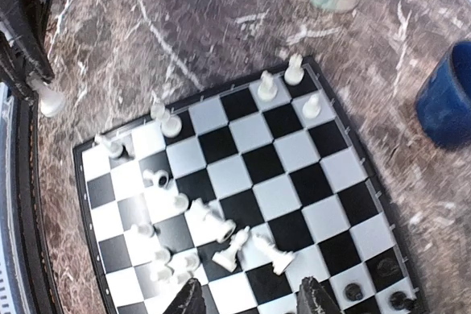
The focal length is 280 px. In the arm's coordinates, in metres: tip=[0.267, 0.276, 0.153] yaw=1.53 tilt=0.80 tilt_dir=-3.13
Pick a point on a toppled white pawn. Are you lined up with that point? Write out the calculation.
Toppled white pawn: pixel (226, 257)
Going straight down, the gripper lands at: (260, 268)
Offset right in the picture ≈ -0.025 m
Offset up in the picture ≈ 0.010 m
Picture right, in the arm's axes = (cos(yaw), sin(yaw)) = (cos(1.53), sin(1.53)) = (0.041, 0.999)
Picture up, in the arm's axes = (-sin(yaw), cos(yaw)) = (-0.999, 0.041)
Move = offset right × picture right + offset up × picture up = -0.025 × (0.041, 0.999) + 0.010 × (-0.999, 0.041) = (-0.011, -0.025) m
Goal = tip + move = (0.267, 0.276) + (-0.011, -0.025) = (0.256, 0.251) m
Distance to move = √((-0.011)² + (-0.025)²) = 0.027 m
Lined up (within 0.02 m)? 0.027 ≥ 0.02, so no
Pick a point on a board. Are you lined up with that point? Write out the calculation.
Board: pixel (292, 176)
Going straight down, the gripper lands at: (260, 268)
Offset right in the picture ≈ 0.028 m
Offset up in the picture ≈ 0.076 m
Picture right, in the arm's axes = (cos(yaw), sin(yaw)) = (cos(1.53), sin(1.53)) = (0.041, 0.999)
Picture up, in the arm's axes = (-sin(yaw), cos(yaw)) = (-0.999, 0.041)
Move = offset right × picture right + offset up × picture up = 0.028 × (0.041, 0.999) + 0.076 × (-0.999, 0.041) = (-0.075, 0.031) m
Goal = tip + move = (0.267, 0.276) + (-0.075, 0.031) = (0.192, 0.307) m
Distance to move = √((-0.075)² + 0.031²) = 0.081 m
Lined up (within 0.02 m)? 0.081 ≥ 0.02, so no
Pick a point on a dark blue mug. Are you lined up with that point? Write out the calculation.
Dark blue mug: pixel (465, 100)
Going straight down, the gripper lands at: (260, 268)
Offset right in the picture ≈ 0.168 m
Offset up in the picture ≈ 0.114 m
Picture right, in the arm's axes = (cos(yaw), sin(yaw)) = (cos(1.53), sin(1.53)) = (0.041, 0.999)
Picture up, in the arm's axes = (-sin(yaw), cos(yaw)) = (-0.999, 0.041)
Move = offset right × picture right + offset up × picture up = 0.168 × (0.041, 0.999) + 0.114 × (-0.999, 0.041) = (-0.107, 0.173) m
Goal = tip + move = (0.267, 0.276) + (-0.107, 0.173) = (0.160, 0.449) m
Distance to move = √((-0.107)² + 0.173²) = 0.203 m
Lined up (within 0.02 m)? 0.203 ≥ 0.02, so no
